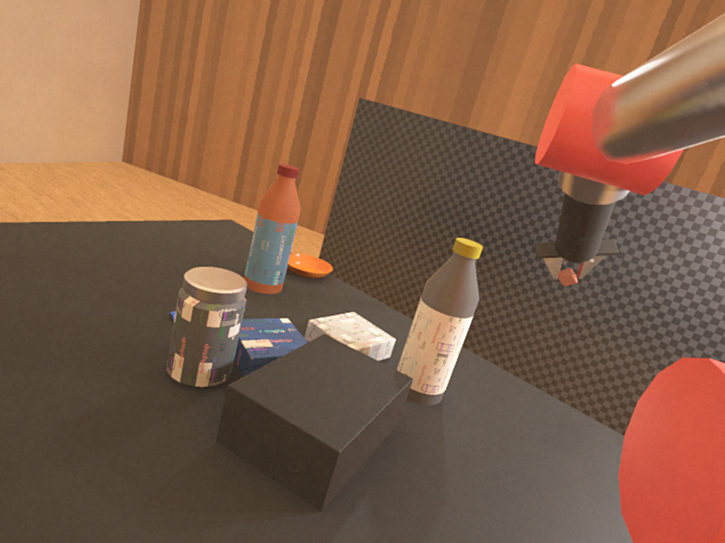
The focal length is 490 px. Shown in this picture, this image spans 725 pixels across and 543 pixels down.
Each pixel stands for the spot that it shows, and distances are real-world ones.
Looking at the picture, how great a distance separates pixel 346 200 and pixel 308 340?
0.713 meters

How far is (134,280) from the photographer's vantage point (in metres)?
0.668

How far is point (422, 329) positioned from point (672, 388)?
0.986ft

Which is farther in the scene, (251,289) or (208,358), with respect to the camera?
(251,289)

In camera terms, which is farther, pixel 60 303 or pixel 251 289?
pixel 251 289

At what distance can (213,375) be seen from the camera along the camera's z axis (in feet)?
1.576

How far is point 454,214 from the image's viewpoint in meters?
1.108

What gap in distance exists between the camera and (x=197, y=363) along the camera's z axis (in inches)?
18.46

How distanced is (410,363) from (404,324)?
21.4 centimetres

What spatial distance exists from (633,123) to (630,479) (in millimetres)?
280

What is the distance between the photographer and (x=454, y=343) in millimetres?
547

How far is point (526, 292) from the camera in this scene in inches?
40.42

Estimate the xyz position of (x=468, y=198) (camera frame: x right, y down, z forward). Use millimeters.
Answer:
(234, -162, 1085)

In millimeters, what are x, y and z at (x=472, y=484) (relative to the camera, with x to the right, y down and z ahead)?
(104, 201, 461)

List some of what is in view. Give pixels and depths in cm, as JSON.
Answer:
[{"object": "box", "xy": [352, 334], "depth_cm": 62.6}, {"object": "bottle", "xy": [441, 324], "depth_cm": 53.7}, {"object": "bowl", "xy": [308, 265], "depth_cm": 89.8}]

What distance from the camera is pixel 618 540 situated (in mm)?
443

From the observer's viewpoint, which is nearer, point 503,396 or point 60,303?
point 60,303

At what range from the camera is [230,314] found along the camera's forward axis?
18.26 inches
